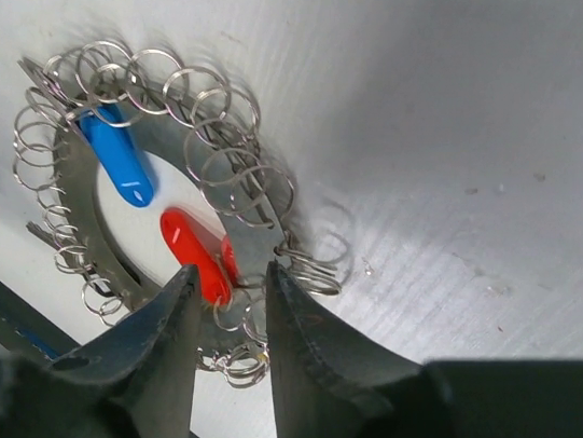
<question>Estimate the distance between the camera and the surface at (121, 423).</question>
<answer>Approximately 4.7 cm</answer>
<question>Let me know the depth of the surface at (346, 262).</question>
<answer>Approximately 17.2 cm</answer>
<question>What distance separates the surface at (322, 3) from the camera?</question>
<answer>Approximately 12.7 cm</answer>
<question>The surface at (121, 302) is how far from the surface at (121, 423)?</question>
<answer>Approximately 23.2 cm</answer>
